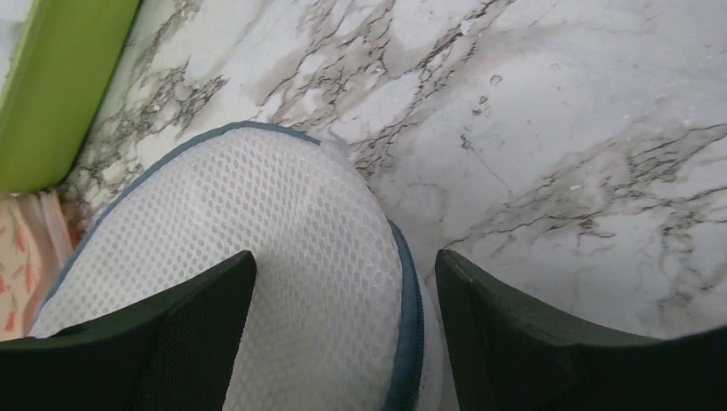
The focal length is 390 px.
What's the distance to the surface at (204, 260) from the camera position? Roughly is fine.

approx. 15 centimetres

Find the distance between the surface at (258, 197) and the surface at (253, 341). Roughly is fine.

approx. 5 centimetres

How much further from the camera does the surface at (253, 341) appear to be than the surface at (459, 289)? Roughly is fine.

approx. 2 centimetres

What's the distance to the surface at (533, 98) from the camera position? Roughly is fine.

approx. 19 centimetres

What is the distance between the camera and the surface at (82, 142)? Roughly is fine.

approx. 41 centimetres

